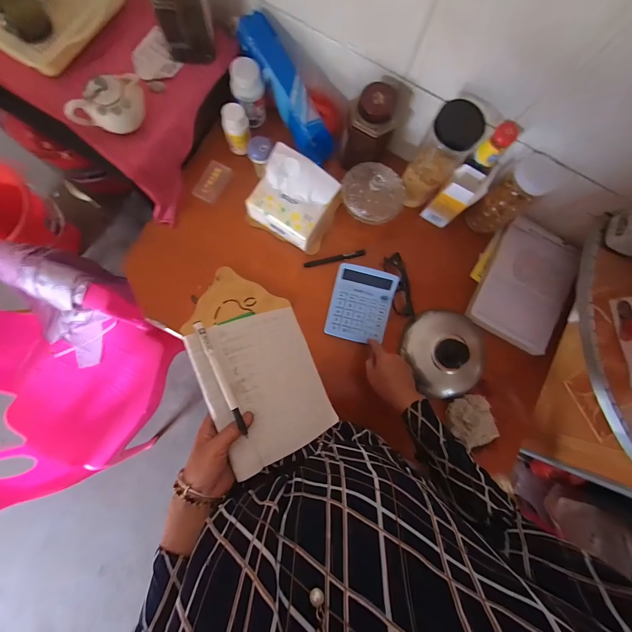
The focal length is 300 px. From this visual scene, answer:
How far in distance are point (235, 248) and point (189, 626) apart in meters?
0.619

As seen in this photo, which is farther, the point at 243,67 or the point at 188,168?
the point at 188,168

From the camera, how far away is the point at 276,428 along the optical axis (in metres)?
0.403

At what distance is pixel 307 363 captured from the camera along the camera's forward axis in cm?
46.1

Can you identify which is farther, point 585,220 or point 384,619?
point 585,220

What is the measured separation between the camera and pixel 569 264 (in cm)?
59.2

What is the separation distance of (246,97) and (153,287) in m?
0.437

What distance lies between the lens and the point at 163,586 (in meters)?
0.310

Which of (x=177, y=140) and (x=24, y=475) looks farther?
(x=24, y=475)

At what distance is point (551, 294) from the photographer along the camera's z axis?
24.09 inches

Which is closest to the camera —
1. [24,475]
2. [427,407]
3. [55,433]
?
[427,407]

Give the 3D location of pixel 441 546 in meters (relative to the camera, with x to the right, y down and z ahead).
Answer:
(0.097, 0.179, 0.229)

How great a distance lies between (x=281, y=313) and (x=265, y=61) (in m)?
0.466

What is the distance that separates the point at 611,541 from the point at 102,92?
2.241 meters

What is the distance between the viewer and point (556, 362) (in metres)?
0.923

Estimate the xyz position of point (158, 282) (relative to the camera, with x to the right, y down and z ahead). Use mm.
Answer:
(-352, -74, 661)

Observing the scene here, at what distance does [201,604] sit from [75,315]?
0.965 metres

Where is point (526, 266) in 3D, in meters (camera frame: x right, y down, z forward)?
(0.447, -0.105, 0.628)

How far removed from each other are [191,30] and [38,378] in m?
0.997

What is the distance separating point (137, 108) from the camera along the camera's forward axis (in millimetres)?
505

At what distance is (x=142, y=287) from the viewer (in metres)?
0.638

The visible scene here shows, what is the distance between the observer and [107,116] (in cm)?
48.5

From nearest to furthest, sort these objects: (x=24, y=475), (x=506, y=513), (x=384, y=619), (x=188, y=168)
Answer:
(x=384, y=619)
(x=506, y=513)
(x=188, y=168)
(x=24, y=475)
